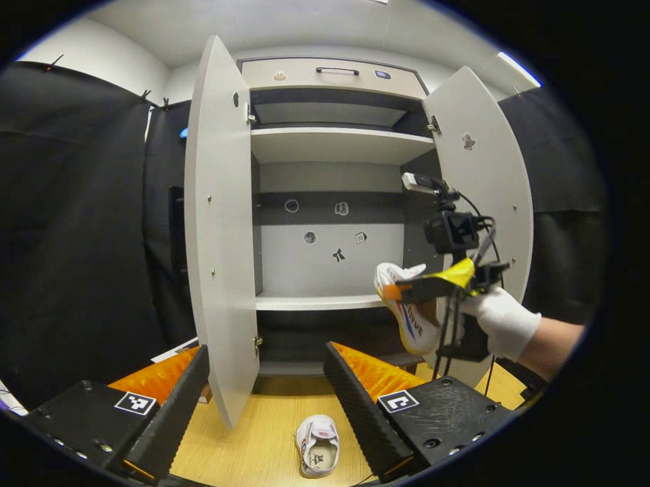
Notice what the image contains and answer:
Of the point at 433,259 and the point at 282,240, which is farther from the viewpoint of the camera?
the point at 282,240

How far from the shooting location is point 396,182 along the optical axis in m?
0.749

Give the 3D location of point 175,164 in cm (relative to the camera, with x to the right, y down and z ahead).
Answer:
(-66.7, -43.0, 83.3)

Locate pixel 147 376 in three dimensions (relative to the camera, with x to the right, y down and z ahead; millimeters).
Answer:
(-86, 80, 71)

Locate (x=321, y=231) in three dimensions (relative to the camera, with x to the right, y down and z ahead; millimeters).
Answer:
(-12, -44, 730)

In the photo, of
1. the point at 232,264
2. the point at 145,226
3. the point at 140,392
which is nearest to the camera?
the point at 140,392

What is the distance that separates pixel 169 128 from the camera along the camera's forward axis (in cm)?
80.4

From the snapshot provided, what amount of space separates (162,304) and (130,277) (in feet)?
0.849

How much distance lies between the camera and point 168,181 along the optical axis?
827 millimetres

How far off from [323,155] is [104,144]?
2.698 ft

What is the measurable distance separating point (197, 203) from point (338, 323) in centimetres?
63.8

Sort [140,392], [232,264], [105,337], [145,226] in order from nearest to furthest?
[140,392] → [232,264] → [105,337] → [145,226]

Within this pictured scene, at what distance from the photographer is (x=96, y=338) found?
423 millimetres

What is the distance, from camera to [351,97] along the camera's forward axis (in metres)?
0.537

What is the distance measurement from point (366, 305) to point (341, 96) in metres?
0.630

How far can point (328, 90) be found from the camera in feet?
1.615

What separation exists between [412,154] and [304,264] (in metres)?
0.526

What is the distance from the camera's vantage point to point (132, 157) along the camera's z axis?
632 mm

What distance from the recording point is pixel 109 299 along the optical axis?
527 millimetres

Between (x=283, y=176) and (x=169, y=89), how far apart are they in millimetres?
1189

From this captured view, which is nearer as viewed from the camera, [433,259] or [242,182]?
[242,182]

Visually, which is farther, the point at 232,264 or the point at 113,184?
the point at 113,184

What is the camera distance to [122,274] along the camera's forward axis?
601 millimetres
